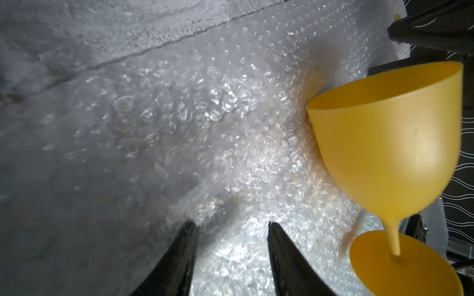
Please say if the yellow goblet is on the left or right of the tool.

Right.

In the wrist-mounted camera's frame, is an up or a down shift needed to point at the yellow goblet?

Up.

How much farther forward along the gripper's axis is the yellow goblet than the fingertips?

2.9 cm.

